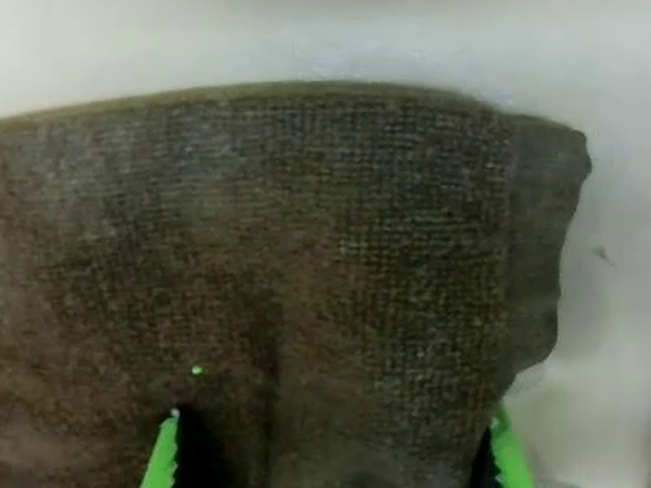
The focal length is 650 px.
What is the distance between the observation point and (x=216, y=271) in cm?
12.9

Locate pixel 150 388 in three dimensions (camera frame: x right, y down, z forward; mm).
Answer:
(-37, 30, 132)

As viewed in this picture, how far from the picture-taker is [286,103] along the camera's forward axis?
122 mm

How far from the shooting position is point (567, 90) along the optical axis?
12.6cm

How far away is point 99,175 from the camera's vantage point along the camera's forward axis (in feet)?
0.42

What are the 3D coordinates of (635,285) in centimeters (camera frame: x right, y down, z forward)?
(7.0, 0.9, 13.8)

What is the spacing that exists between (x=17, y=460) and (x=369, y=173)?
4.23 inches

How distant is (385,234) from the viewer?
12.1 centimetres

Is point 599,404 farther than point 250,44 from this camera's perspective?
Yes

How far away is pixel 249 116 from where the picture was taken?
0.404 ft

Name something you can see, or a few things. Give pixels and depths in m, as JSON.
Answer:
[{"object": "cloth", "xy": [220, 265], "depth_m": 0.129}]

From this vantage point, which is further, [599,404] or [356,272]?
[599,404]

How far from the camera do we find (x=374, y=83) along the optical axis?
5.02 inches

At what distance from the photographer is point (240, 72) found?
0.13 metres

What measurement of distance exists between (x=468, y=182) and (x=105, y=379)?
85 millimetres

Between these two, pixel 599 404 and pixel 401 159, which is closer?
pixel 401 159

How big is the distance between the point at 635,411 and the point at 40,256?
0.475 feet

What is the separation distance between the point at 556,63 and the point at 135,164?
87 mm
